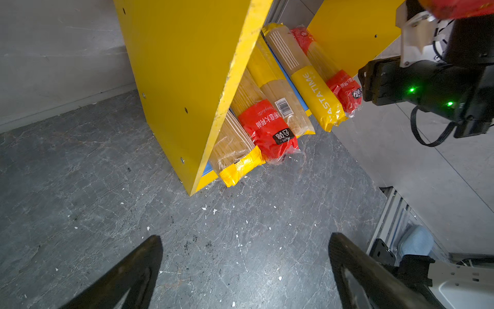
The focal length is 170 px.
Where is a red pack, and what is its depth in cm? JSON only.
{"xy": [263, 123], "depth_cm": 30.3}
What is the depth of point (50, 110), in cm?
35.9
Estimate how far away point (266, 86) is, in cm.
36.7
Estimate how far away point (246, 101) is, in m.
0.317
